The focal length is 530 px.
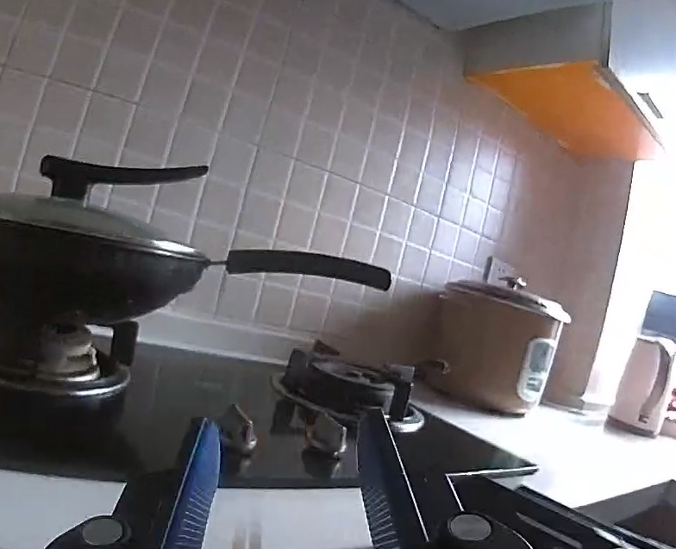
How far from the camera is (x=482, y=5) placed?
94.7 centimetres

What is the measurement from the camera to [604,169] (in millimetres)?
1389

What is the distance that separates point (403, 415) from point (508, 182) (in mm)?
824

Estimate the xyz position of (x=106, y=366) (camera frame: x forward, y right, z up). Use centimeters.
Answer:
(53.0, -25.0, -9.9)

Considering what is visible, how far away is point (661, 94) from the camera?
102.9cm

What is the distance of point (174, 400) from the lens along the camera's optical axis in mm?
529

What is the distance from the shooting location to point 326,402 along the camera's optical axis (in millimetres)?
673

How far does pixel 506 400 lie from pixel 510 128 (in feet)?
2.235

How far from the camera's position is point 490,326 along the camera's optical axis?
100.3 centimetres

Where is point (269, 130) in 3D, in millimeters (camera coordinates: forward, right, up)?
(904, -117, 254)

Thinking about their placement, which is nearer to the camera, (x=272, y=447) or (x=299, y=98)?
(x=272, y=447)

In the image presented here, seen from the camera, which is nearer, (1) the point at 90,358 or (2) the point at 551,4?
(1) the point at 90,358

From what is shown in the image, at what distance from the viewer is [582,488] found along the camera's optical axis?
1.983 ft

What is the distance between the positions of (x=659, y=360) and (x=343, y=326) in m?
0.809

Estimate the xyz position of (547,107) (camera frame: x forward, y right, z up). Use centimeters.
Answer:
(117.6, 51.3, 40.8)

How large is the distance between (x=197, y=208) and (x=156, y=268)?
1.401 feet

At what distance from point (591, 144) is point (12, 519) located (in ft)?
4.889

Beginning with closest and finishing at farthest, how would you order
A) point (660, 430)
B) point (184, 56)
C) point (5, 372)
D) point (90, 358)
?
point (5, 372) < point (90, 358) < point (184, 56) < point (660, 430)

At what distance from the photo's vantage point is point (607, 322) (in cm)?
132.8

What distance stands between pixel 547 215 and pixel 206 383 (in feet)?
3.654

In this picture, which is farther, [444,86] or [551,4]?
[444,86]

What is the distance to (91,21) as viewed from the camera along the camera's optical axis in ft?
2.291

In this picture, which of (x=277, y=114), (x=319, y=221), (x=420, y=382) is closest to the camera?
(x=277, y=114)
